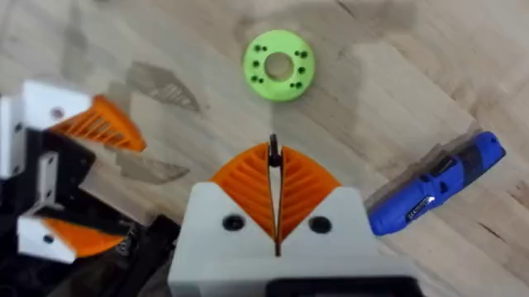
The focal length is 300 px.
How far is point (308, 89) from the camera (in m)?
0.407
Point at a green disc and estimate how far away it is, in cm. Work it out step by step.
Pixel: (276, 41)
Endpoints: (243, 65), (314, 65)
Size in the image = 314 - 243 = 71 px
Actual size ≈ 8.9 cm
Depth = focal length · actual size / size in the image = 300 · 8.9 / 71 = 37.6 cm
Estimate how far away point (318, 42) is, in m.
0.383
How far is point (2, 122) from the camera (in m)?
0.239
